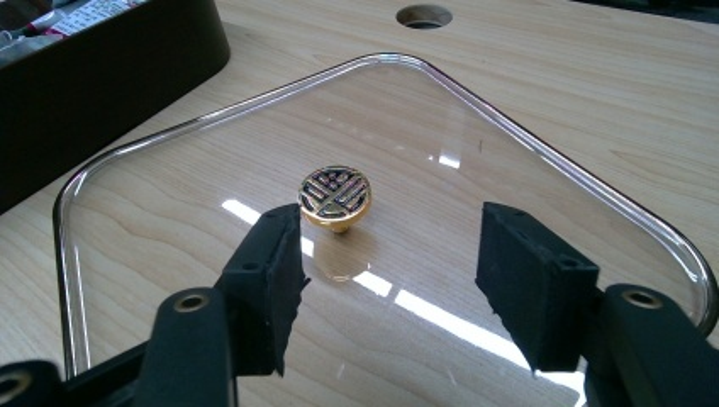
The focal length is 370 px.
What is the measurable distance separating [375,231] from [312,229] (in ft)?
0.104

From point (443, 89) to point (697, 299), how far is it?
0.179 m

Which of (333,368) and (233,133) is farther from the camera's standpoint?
(233,133)

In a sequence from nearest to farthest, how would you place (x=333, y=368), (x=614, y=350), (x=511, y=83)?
(x=614, y=350), (x=333, y=368), (x=511, y=83)

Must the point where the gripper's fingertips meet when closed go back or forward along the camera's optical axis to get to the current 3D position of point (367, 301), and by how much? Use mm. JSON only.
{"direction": "forward", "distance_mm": 49}

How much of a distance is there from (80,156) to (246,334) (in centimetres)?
22.3

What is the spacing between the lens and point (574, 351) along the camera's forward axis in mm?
73

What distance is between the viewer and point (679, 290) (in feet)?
0.513

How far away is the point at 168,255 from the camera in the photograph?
7.16 inches

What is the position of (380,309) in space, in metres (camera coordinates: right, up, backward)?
(0.009, -0.046, -0.159)

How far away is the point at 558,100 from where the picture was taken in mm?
243

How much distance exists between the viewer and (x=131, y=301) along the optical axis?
167 mm

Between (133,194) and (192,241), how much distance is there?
0.056m

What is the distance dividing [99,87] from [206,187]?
0.091 meters

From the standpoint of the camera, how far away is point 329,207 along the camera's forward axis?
158mm

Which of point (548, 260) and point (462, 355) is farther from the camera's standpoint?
point (462, 355)

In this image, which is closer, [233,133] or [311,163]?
[311,163]

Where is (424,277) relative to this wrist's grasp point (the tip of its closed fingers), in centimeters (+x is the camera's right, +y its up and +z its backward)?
(2.1, -2.7, -5.5)

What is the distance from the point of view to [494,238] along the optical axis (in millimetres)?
91

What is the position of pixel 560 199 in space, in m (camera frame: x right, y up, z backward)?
(0.105, 0.002, -0.191)

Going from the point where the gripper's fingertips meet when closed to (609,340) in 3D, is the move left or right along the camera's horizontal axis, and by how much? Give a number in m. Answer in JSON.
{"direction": "right", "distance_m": 0.034}

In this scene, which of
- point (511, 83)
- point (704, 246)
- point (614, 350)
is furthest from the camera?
point (511, 83)

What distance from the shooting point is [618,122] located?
0.743ft

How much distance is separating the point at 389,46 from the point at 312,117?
104 millimetres

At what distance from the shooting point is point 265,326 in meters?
0.070

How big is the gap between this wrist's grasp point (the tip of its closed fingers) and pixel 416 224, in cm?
7.6

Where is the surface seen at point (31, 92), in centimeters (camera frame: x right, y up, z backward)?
(-17.2, 5.8, -19.2)
